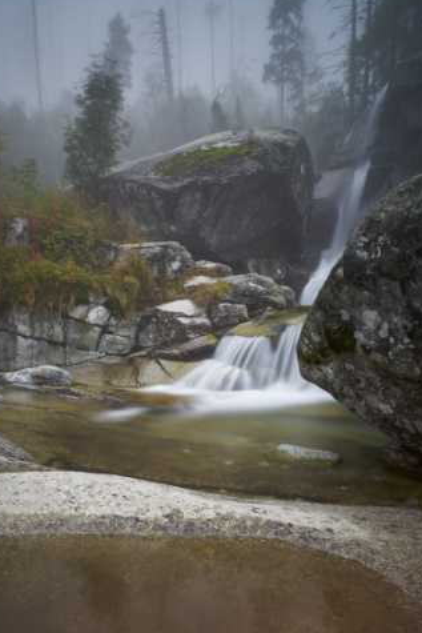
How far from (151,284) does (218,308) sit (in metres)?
2.36

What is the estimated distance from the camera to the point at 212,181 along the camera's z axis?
18.6 metres

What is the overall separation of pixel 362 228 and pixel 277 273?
48.4 ft

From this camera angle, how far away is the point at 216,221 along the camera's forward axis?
1851 centimetres

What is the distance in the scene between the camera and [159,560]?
228cm

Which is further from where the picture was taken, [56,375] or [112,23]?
[112,23]

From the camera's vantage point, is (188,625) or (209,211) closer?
(188,625)

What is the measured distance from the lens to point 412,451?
4723mm

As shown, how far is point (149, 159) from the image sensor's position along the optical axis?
21545mm

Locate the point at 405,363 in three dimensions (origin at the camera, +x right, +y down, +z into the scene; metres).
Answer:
(1.73, 0.46, 4.08)

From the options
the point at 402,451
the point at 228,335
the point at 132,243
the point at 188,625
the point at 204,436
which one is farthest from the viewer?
the point at 132,243

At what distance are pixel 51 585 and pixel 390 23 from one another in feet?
127

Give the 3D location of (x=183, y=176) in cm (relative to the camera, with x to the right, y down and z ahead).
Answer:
(-128, -560, 1905)

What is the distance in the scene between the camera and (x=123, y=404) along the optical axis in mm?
8197

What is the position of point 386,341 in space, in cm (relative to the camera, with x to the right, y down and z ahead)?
(159, 27, 415)

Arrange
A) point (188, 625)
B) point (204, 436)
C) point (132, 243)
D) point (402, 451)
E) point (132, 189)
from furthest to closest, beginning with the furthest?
point (132, 189) > point (132, 243) > point (204, 436) > point (402, 451) > point (188, 625)

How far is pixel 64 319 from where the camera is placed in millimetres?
12662

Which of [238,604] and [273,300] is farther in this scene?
[273,300]

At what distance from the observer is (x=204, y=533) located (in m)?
2.61

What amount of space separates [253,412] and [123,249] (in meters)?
8.76

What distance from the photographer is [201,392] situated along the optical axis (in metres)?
10.5

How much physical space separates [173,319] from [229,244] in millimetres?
6505

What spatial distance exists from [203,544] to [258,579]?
451 millimetres
